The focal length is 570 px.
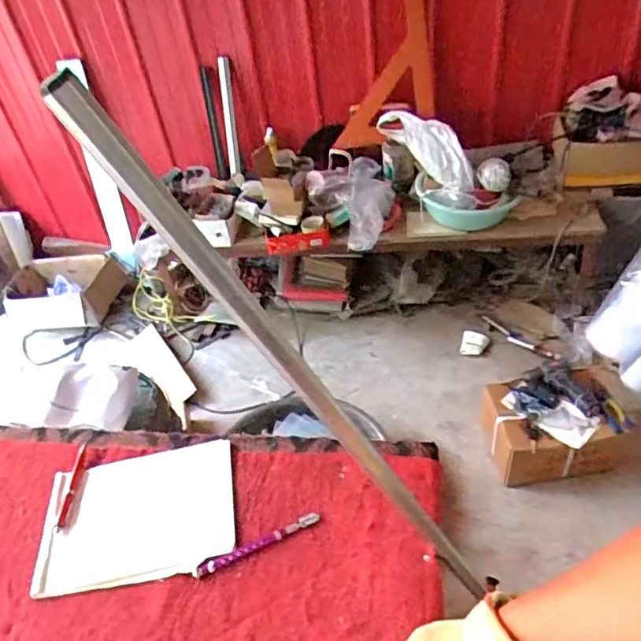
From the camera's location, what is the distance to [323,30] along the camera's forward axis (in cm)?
235.6

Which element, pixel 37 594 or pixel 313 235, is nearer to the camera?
pixel 37 594

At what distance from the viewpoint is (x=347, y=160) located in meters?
2.836

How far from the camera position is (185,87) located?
2325 mm

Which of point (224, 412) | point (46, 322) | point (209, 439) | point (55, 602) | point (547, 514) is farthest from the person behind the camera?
point (46, 322)

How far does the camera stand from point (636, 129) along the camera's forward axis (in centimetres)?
246.6

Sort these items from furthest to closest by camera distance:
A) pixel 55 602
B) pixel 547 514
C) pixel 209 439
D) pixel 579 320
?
pixel 579 320 > pixel 547 514 > pixel 209 439 > pixel 55 602

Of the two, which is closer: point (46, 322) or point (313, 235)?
point (313, 235)

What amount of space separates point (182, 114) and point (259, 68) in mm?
425

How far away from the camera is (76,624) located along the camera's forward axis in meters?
0.694

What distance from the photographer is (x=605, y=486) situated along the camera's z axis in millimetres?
1639

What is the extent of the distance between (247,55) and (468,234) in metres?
1.245

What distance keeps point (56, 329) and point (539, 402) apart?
211.8 cm

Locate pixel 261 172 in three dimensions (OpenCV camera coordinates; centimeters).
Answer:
(-25.1, -62.3, 240.0)

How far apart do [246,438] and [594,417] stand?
1201 millimetres

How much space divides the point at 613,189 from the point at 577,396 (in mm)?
1203

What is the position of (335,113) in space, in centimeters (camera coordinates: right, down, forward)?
(6.9, -98.1, 268.8)

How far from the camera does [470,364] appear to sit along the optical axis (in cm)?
217.1

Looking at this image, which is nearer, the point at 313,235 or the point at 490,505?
the point at 490,505

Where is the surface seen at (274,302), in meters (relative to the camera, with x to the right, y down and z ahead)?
(-0.200, -0.077, 2.468)

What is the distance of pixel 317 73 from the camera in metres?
2.578

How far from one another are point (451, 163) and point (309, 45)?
31.87 inches

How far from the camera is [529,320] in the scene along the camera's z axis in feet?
7.698
